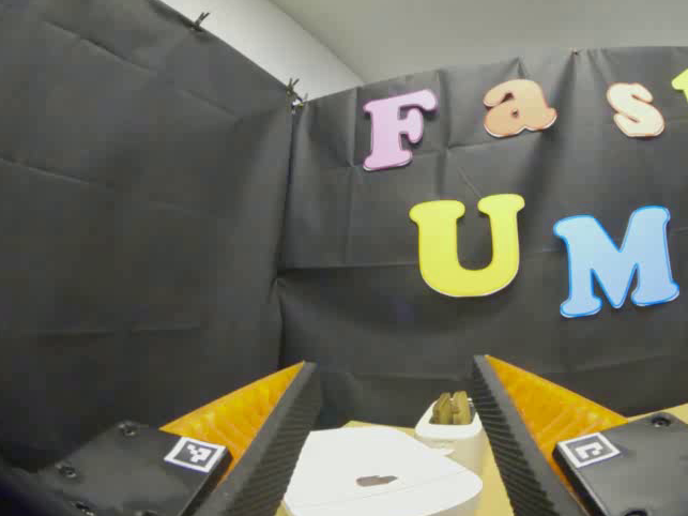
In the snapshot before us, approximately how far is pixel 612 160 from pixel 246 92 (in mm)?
1421

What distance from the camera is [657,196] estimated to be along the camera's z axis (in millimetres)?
667

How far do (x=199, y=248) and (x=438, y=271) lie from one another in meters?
0.765

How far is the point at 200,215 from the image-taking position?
106.9 cm

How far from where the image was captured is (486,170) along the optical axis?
998mm

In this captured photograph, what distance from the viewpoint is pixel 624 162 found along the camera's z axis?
739 mm

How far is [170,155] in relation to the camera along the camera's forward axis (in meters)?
0.961

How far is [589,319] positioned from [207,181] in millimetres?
1290

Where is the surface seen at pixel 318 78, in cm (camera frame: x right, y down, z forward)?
(-26.5, -169.8, 251.7)

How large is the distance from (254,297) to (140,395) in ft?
1.934

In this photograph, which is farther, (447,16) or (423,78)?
(447,16)

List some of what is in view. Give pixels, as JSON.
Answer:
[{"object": "white rice cooker", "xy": [383, 499]}, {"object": "white chopstick holder", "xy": [453, 424]}]

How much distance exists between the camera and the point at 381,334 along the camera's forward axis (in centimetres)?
106.2

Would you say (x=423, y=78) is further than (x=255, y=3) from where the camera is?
No

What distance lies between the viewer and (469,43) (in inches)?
87.39

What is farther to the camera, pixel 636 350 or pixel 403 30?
pixel 403 30

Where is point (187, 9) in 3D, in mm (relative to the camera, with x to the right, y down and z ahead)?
(-1020, -1589, 1347)

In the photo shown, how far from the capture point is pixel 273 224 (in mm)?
1351
